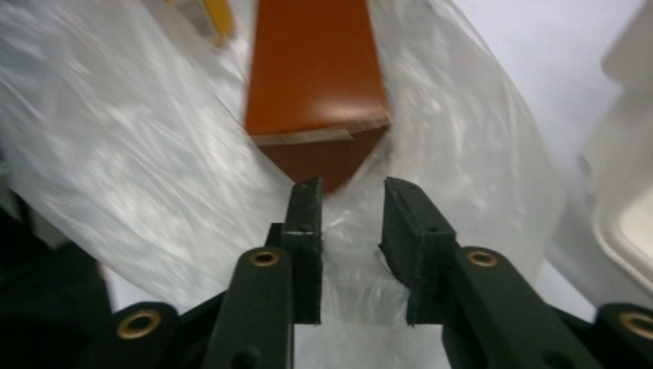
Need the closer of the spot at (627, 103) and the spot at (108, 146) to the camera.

The spot at (627, 103)

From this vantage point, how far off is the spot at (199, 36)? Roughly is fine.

0.21 m

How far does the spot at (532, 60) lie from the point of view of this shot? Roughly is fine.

0.19 m

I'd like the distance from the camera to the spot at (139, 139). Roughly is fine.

0.18 m

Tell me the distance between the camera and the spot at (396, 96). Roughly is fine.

0.18 m

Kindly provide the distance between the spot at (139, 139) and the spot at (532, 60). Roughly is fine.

0.22 m

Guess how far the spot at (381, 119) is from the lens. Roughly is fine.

0.13 m

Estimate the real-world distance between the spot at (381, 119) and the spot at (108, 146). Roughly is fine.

0.15 m

